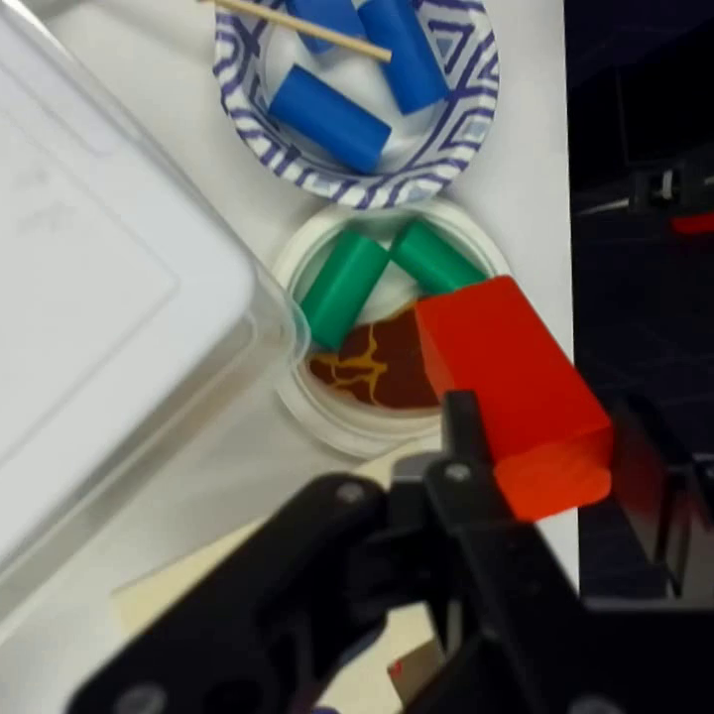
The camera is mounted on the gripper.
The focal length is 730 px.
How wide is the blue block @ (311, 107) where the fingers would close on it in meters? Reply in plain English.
I'd estimate 0.028 metres.
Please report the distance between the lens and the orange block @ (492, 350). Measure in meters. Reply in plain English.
The camera is 0.179 metres from the orange block @ (492, 350).
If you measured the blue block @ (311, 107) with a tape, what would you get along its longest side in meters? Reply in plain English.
Around 0.059 metres, longest side.
